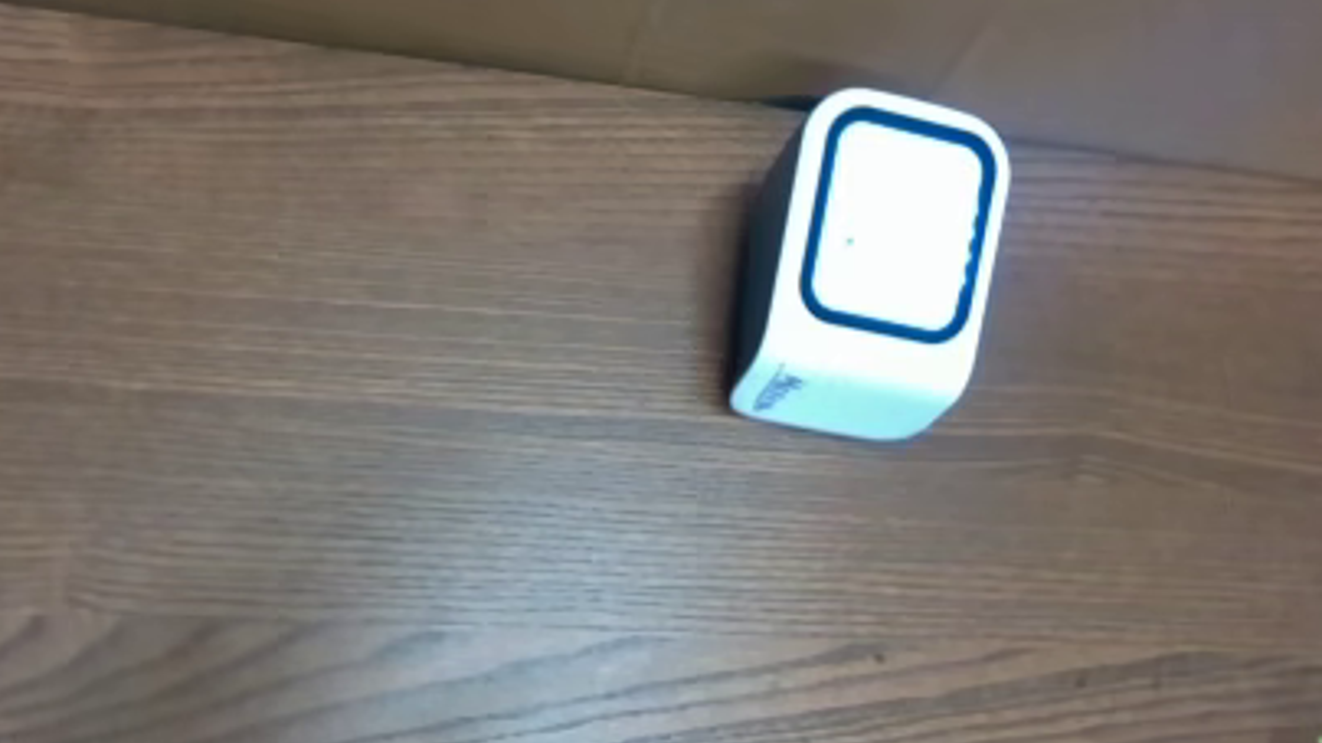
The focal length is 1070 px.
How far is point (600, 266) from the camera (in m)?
0.47
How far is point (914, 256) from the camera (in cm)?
42.0
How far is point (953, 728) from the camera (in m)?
0.46
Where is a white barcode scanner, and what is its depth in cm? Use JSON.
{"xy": [878, 207], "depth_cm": 41.6}
